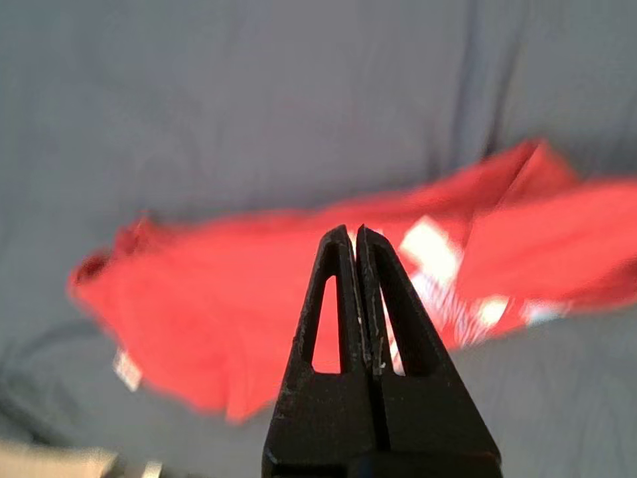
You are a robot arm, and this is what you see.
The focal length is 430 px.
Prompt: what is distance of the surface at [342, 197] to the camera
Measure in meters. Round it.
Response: 0.34

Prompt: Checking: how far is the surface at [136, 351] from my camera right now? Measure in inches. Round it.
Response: 14

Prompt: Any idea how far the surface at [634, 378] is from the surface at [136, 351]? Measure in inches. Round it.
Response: 16

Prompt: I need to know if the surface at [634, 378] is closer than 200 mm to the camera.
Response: No.

